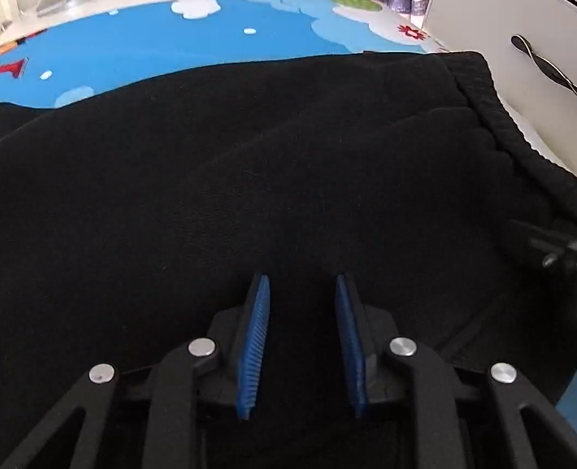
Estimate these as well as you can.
(1) Give me the range from the camera to point <283, 437>. (Unit: cm) Tell me briefly.
Solution: 9.9 cm.
(2) Depth to the blue cartoon-print sheet @ <154, 30>, please. (Unit: cm) Tell me briefly.
Solution: Close to 28.1 cm.
(3) Measure the blue cartoon-print sheet @ <154, 30> to the dark twisted handle @ <561, 79>, straight line. (Unit: cm) Tell me briefly.
Solution: ~40.2 cm
(4) What depth does the camera see point <239, 138> at? (Unit: cm) Answer in a sentence.
Solution: That's 15.3 cm.
